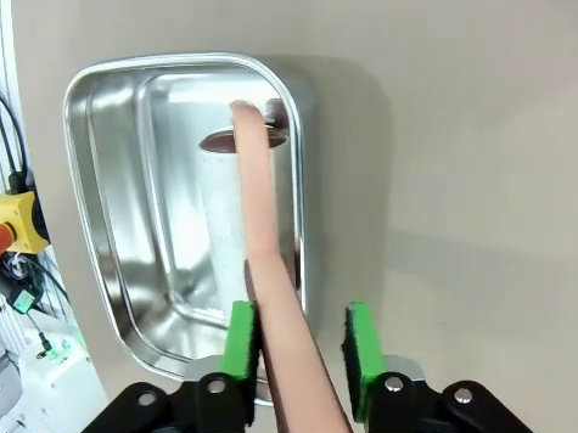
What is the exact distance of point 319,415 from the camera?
102mm

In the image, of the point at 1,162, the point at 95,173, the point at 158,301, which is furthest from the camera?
the point at 1,162

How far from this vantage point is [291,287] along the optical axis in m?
0.15

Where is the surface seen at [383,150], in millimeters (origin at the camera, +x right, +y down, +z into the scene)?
(46, -33, 211)

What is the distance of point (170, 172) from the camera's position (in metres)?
0.26

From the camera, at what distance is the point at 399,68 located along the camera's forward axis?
0.19 meters

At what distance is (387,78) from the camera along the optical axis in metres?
0.20

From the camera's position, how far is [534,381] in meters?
0.23

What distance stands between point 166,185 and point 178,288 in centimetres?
7.4

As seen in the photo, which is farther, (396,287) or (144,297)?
(144,297)

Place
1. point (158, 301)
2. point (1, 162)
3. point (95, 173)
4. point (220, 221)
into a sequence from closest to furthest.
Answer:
point (220, 221) → point (95, 173) → point (158, 301) → point (1, 162)

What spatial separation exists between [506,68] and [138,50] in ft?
0.66

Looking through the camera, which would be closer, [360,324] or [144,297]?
[360,324]

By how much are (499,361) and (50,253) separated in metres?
0.60

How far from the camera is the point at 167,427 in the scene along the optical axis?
0.304 feet

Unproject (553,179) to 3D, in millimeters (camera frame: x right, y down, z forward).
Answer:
(127, -18, 185)

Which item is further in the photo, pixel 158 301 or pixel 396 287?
pixel 158 301

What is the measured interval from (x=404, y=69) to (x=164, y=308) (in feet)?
0.70

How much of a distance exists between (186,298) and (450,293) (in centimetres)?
17.4

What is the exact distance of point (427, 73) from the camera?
0.19 meters

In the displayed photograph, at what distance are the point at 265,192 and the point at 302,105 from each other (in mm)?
46

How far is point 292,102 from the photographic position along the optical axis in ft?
0.54

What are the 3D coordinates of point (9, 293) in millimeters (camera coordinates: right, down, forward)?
(-434, 118, 578)
